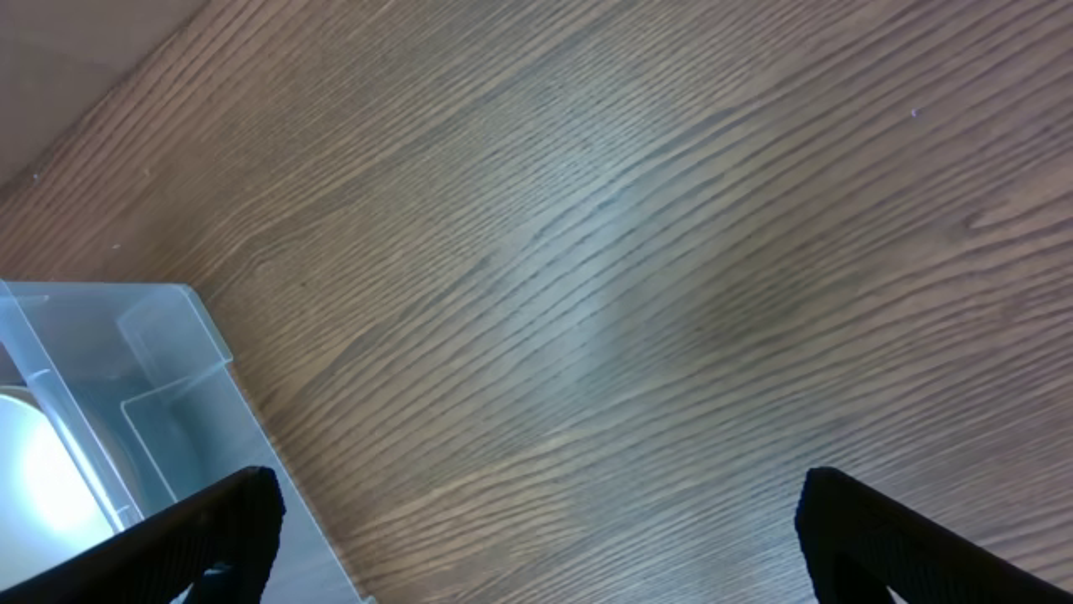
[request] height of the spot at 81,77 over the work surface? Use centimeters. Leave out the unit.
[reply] 2
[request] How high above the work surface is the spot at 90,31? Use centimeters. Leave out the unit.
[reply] 4
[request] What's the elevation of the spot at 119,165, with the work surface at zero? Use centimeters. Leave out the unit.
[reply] 0
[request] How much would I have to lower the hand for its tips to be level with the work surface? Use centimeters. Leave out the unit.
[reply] 25
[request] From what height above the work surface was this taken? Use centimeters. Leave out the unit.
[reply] 34
